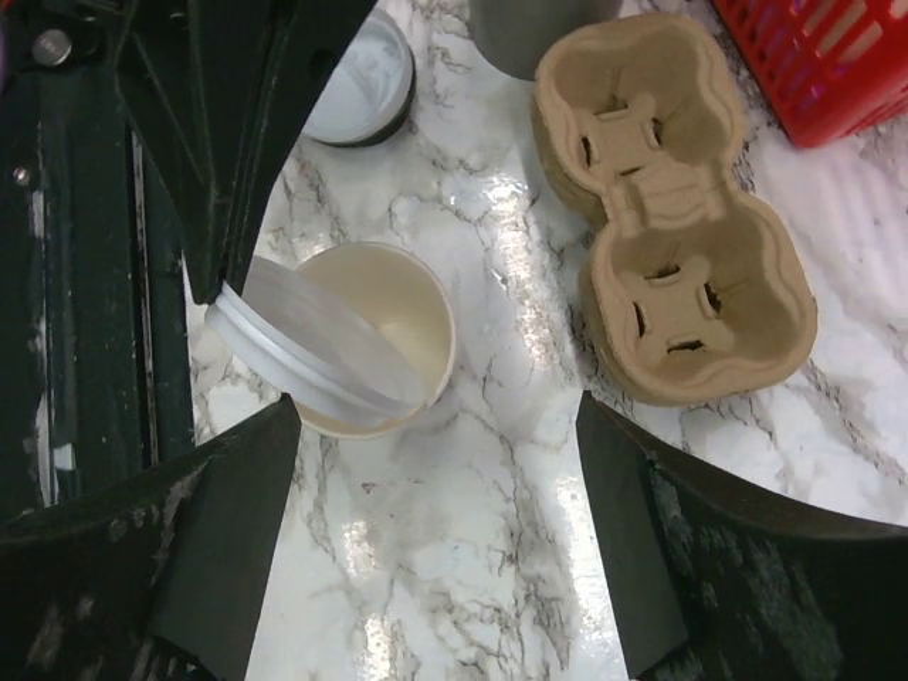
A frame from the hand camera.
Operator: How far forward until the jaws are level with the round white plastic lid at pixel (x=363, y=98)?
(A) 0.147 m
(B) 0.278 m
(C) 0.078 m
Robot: (B)
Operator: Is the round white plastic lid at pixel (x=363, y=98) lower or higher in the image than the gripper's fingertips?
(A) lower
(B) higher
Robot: (B)
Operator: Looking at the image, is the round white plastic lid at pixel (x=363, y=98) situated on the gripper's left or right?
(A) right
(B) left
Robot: (B)
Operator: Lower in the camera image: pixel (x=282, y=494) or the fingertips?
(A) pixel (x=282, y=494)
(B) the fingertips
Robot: (A)
